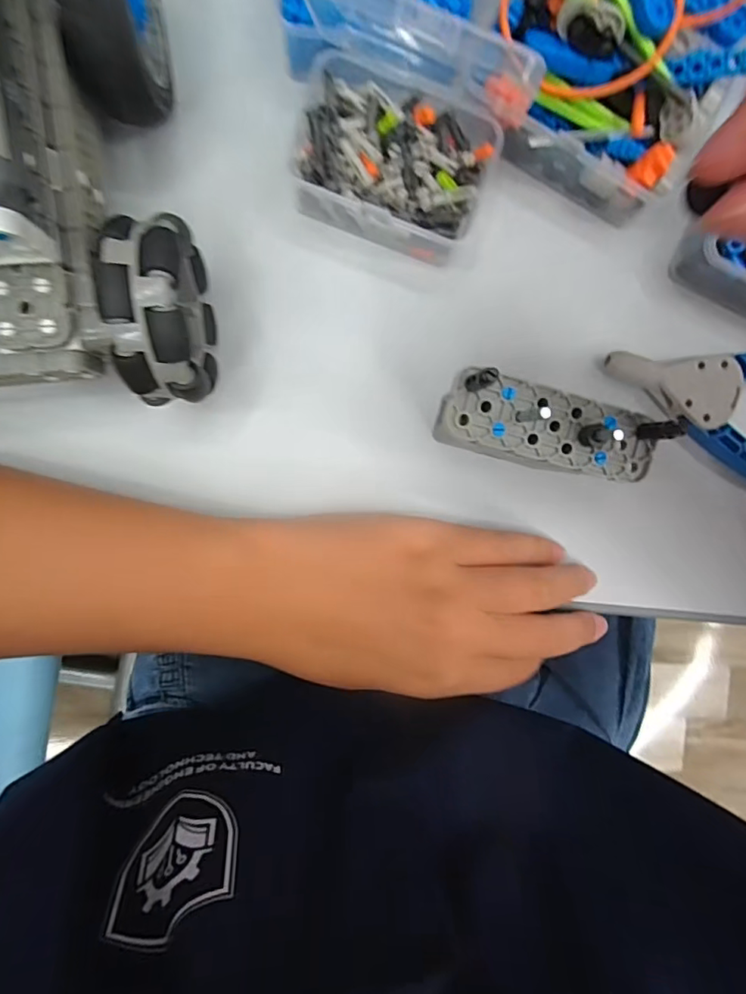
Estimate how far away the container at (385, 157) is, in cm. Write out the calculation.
Edge pixels: (297, 125), (482, 195)
Real span ~ 7.9 cm
Span in the image = sqrt((482 - 297)**2 + (195 - 125)**2) = 198 px
Focal length ~ 510 px
Distance from the camera = focal length * real span / span in the image = 510 * 7.9 / 198 = 20.3 cm
